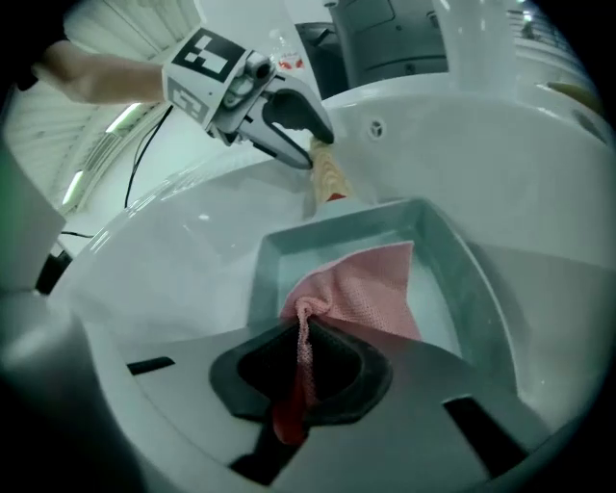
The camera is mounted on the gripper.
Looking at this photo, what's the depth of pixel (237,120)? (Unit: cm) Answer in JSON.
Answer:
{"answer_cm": 11.4}
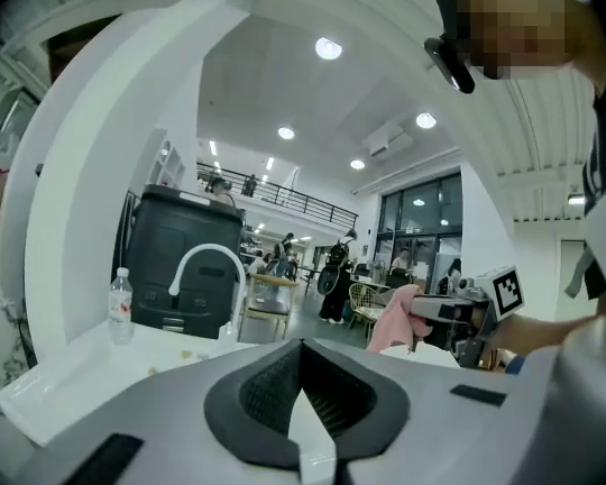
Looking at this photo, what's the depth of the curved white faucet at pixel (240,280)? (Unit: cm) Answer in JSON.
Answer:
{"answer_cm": 46.5}
